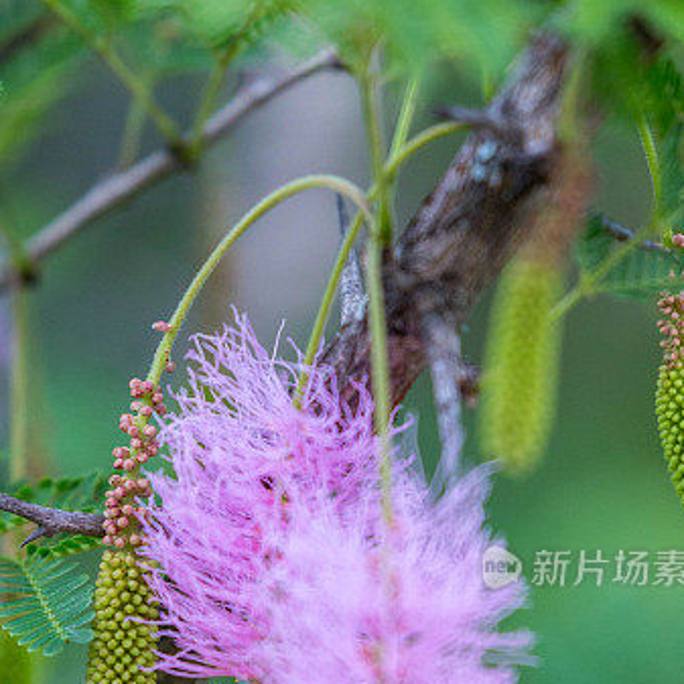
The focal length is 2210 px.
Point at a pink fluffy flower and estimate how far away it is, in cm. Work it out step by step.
Pixel: (242, 492)
Edges: (189, 670), (283, 362)
Size in the image = √((283 − 189)² + (670 − 362)²) = 322 px
True size ≈ 2.8 cm
Depth = focal length × true size / size in the image = 2210 × 2.8 / 322 = 19.2 cm
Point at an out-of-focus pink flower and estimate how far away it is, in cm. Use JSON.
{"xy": [388, 648], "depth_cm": 17.5}
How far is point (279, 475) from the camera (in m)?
0.19
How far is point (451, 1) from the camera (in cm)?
15.8
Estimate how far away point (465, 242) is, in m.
0.19
